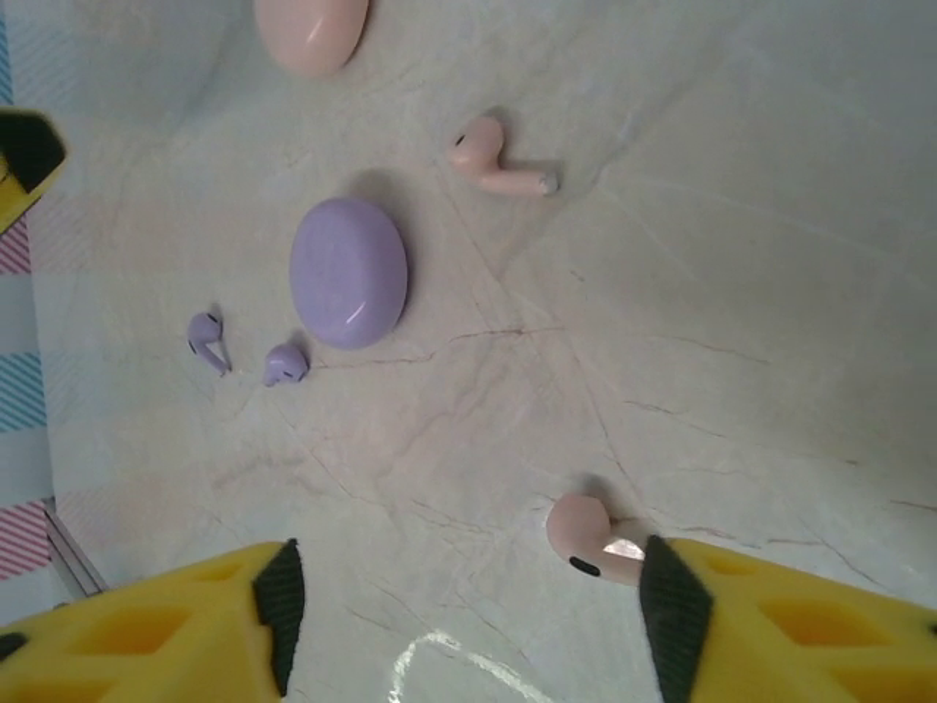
Is the pink earbud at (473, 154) located within 0.04 m of the gripper's pointing line?
Answer: Nope.
Is the direct distance between the round purple case at (346, 259) and the gripper's fingertips over 0.16 m?
Answer: Nope.
